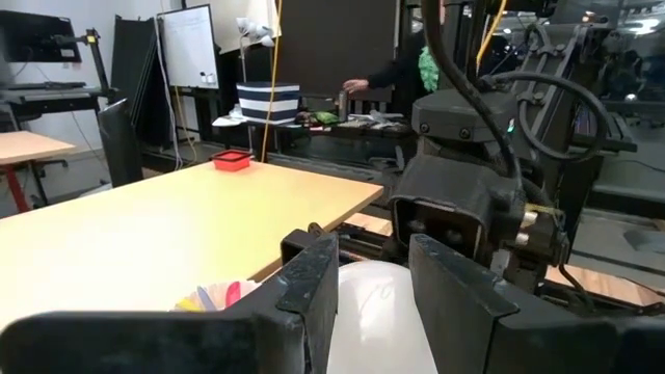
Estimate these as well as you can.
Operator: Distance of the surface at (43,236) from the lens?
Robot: 79.3 cm
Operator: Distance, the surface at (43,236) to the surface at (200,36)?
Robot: 301.8 cm
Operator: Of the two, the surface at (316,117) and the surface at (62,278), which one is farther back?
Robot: the surface at (316,117)
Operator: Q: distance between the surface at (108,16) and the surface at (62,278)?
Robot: 400.5 cm
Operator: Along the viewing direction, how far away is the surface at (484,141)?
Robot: 19.5 cm
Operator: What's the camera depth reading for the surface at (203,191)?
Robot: 109.7 cm
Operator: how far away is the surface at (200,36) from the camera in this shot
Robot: 326.7 cm
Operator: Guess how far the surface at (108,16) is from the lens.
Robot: 352.7 cm
